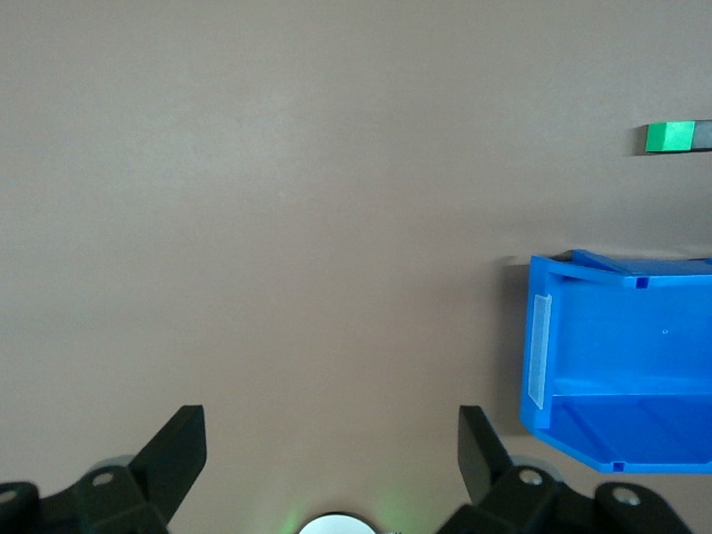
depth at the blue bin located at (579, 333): 62.2 cm
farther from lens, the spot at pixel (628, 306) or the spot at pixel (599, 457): The spot at pixel (628, 306)
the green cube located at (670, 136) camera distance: 53.5 cm
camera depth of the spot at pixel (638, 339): 62.1 cm
